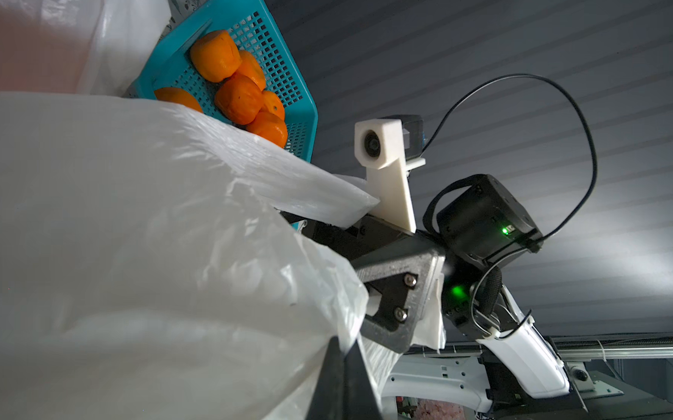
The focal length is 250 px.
Input: For this image, is the point at (523, 98) less than 10 inches away from the camera? True or false?
Output: False.
Input: For this image, is the point at (460, 308) less than 15 inches away from the camera? True or false?
Output: True.
Input: For this image, is the point at (482, 76) less than 10 inches away from the camera? True or false?
Output: False.
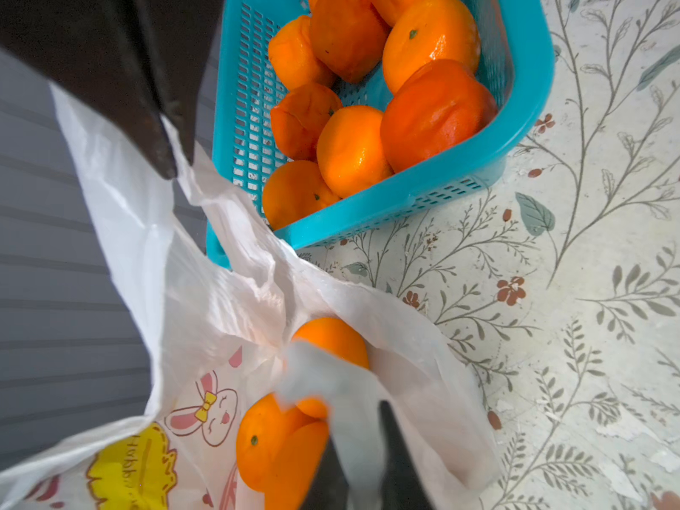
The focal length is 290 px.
Input: For this image, is the point at (355, 426) less than 6 inches away from the camera? True or false?
Output: True.
Input: For this image, is the point at (553, 267) less than 10 inches away from the camera? True or false?
Output: True.
Input: For this image, is the point at (573, 463) less than 3 inches away from the camera? True or false?
Output: False.
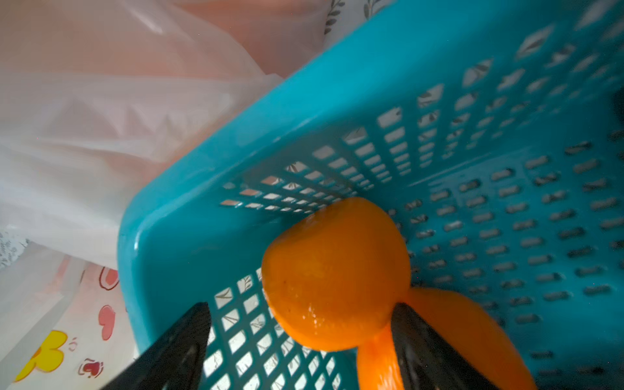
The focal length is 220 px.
Input: For this image, is the point at (436, 329) less than 1 inch away from the camera? True or false?
Output: False.
Input: For this image, is the point at (226, 182) less than 4 inches away from the camera? True or false?
Output: True.
Input: For this image, is the point at (481, 261) less than 10 inches away from the camera? True or false?
Output: True.
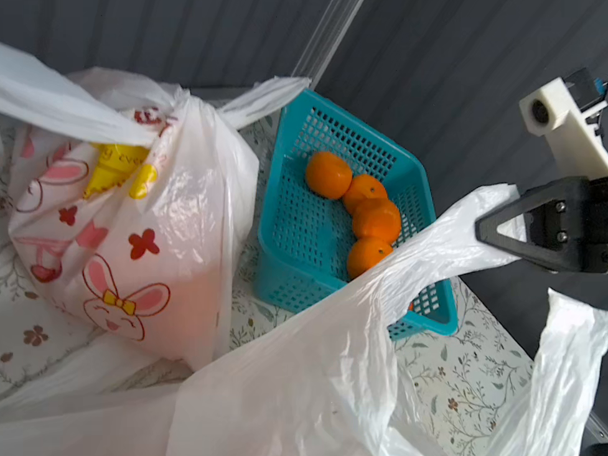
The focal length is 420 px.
Input: For this image, is the point at (262, 21) less than 13 inches away from the camera? True or false?
Output: False.
Input: For this image, is the point at (154, 302) less than 18 inches away from the camera? True or false?
Output: True.
Input: For this image, is the point at (70, 178) less than 30 inches away from the camera? True or false?
Output: True.
